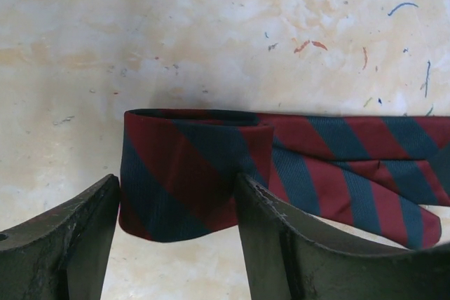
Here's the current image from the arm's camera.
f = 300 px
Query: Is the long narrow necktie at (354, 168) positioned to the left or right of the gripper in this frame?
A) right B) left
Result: A)
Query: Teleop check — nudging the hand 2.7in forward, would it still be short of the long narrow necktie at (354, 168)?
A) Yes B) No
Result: B)
